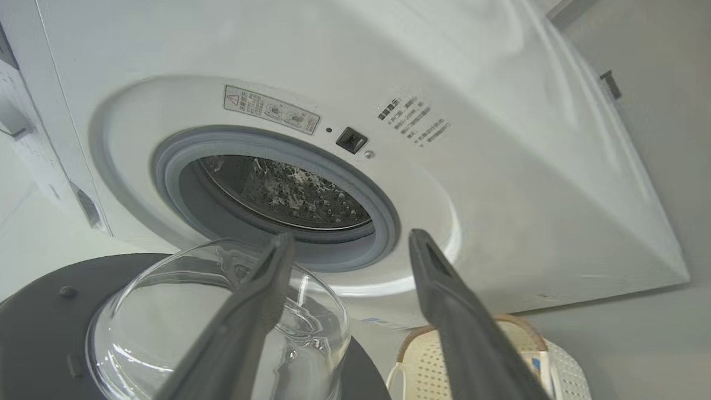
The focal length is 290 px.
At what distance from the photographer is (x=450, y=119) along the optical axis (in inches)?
8.25

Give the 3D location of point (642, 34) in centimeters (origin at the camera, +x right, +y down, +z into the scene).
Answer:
(56.5, -32.8, 56.2)

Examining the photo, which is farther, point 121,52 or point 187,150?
point 187,150

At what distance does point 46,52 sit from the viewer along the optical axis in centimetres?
19.7

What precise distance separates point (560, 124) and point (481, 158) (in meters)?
0.119

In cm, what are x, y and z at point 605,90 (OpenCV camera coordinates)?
(50.2, -22.1, 58.6)

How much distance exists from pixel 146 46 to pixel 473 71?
22.6 centimetres

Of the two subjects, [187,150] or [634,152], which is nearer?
[187,150]

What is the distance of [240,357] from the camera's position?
0.068m

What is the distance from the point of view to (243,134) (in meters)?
0.270

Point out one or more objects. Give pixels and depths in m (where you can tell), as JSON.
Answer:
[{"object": "basket", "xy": [424, 370], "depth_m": 0.551}, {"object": "door", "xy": [23, 358]}, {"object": "drum", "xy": [283, 191]}]

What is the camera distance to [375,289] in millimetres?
557

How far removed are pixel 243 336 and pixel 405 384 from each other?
55.9 cm

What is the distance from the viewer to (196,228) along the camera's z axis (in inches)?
17.78

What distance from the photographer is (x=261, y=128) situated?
264mm

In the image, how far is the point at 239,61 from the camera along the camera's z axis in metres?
0.193

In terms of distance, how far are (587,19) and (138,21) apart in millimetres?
925

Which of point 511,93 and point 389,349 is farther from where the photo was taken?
point 389,349
